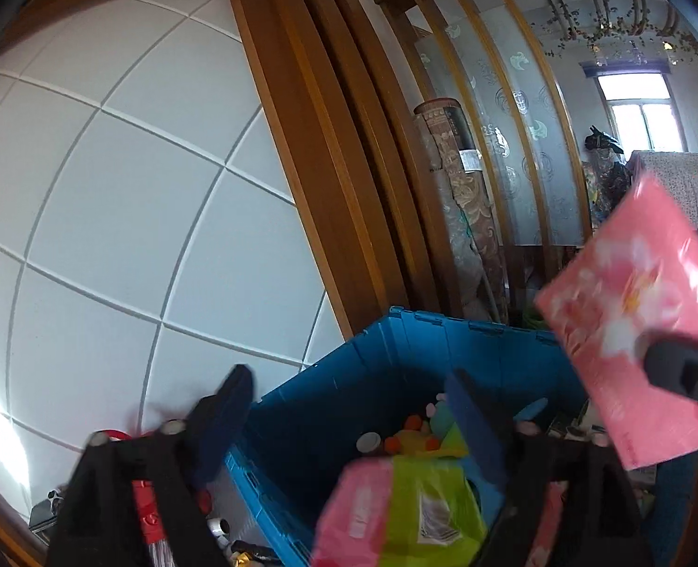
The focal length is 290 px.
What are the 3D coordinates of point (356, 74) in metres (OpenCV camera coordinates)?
(0.023, -0.638, 0.706)

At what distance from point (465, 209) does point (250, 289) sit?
0.849 m

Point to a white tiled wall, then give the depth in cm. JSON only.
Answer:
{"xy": [115, 210], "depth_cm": 48.4}

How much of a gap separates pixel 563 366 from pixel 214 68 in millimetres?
1030

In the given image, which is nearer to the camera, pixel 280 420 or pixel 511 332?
pixel 511 332

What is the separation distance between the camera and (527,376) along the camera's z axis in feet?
1.148

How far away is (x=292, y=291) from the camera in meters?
0.784

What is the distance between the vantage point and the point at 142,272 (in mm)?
537

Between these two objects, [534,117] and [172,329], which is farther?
[534,117]

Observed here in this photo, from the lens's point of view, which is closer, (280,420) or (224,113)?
(280,420)

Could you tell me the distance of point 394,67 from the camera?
1044 mm

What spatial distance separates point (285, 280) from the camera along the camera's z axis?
770mm

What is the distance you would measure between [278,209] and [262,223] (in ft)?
0.205

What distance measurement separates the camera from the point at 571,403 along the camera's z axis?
29.2 centimetres

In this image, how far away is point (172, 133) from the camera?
0.548 m

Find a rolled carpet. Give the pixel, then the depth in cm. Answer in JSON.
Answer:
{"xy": [466, 201], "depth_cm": 103.9}

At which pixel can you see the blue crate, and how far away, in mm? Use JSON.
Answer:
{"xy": [395, 350], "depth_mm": 572}

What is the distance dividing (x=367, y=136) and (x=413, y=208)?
26.3cm

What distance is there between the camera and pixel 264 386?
735mm

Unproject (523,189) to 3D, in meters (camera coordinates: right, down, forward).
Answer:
(0.799, -0.435, 1.092)
